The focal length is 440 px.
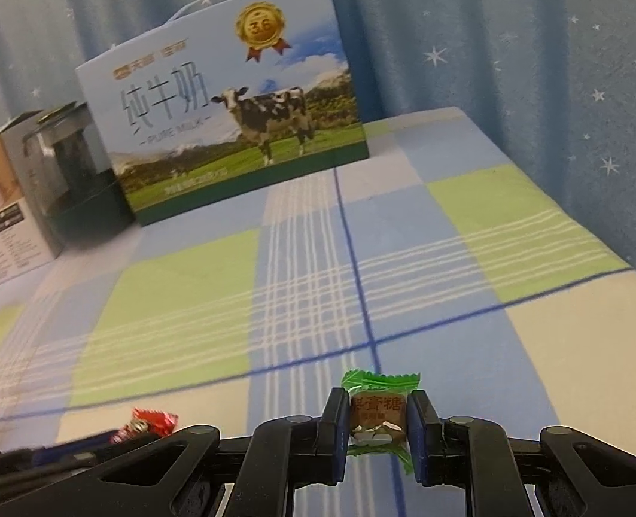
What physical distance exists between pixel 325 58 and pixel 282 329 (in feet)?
0.905

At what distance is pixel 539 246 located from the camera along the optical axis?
26.4 centimetres

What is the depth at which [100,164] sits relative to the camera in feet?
1.537

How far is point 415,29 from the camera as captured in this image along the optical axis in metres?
0.549

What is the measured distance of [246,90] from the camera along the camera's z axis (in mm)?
423

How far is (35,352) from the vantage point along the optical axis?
1.121 feet

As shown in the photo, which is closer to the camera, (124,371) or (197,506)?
(197,506)

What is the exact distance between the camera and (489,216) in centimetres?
30.9

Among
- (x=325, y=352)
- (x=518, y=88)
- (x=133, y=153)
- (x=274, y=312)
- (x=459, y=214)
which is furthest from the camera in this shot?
(x=518, y=88)

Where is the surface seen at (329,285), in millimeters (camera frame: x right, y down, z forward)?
(7, 18, 296)

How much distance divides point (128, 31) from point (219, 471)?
79.2 cm

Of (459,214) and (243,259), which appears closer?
(459,214)

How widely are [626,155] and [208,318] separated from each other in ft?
2.002

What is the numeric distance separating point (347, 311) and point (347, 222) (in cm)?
10.8

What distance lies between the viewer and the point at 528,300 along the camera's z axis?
0.230 m

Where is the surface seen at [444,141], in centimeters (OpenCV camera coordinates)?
(13.1, -12.6, 45.3)

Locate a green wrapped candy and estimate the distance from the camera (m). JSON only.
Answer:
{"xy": [379, 414], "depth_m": 0.129}

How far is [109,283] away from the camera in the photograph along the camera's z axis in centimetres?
40.0
